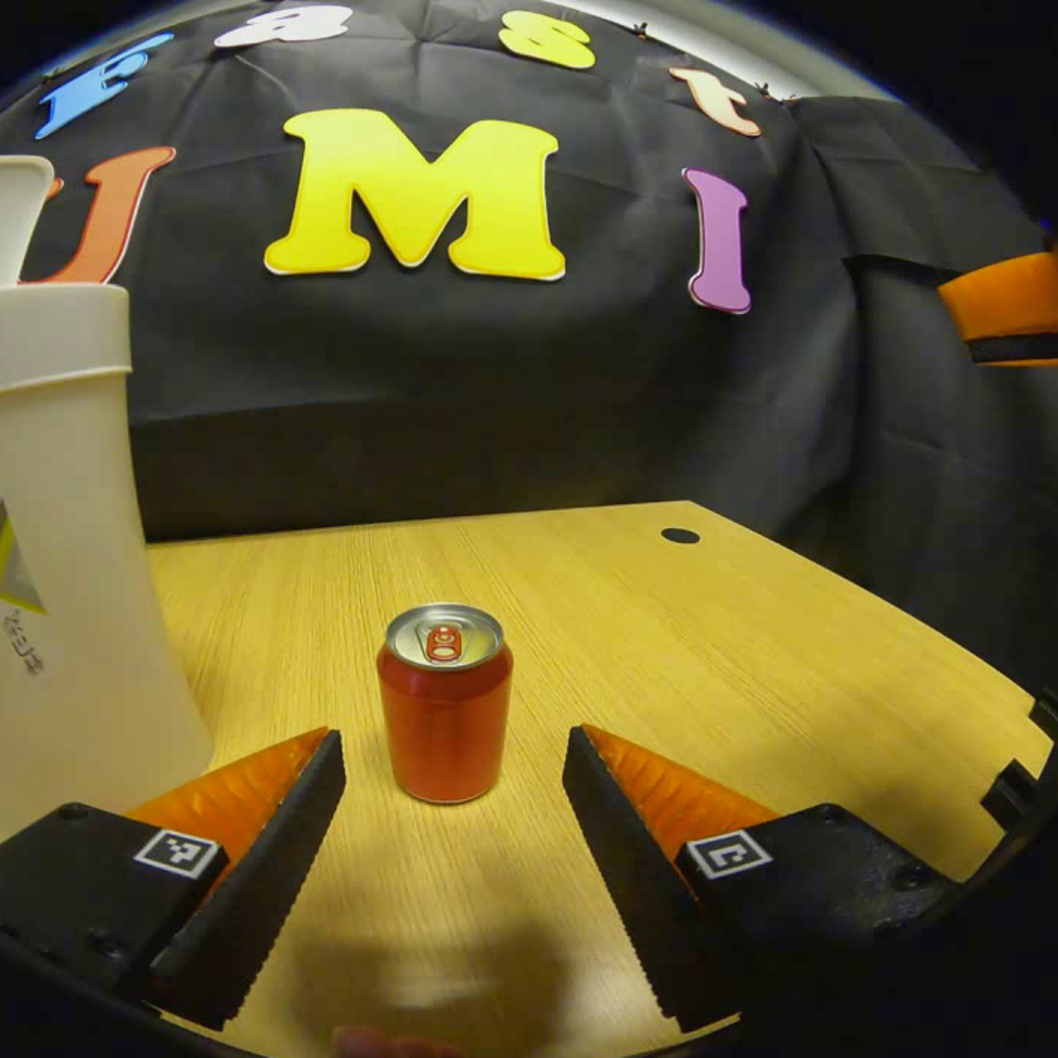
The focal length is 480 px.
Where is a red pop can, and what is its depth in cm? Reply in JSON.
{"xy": [445, 664], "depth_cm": 18.4}
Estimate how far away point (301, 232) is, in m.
0.384
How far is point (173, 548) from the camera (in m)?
0.521
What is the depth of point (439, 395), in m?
0.516
